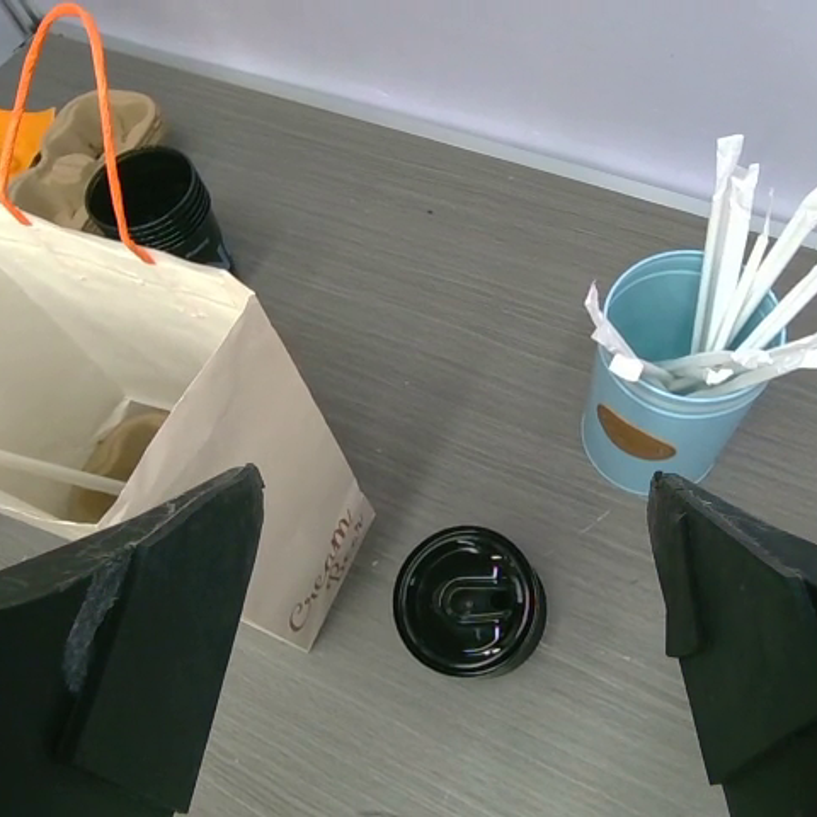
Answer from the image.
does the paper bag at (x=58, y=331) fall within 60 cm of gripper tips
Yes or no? yes
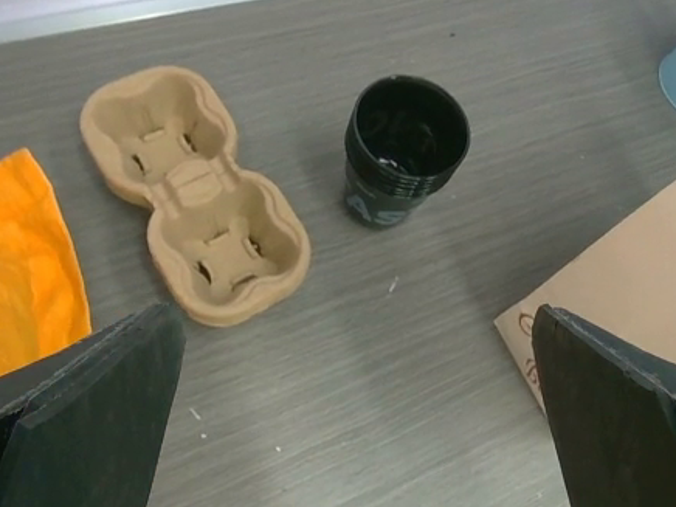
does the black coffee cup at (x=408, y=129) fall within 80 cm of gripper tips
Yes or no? yes
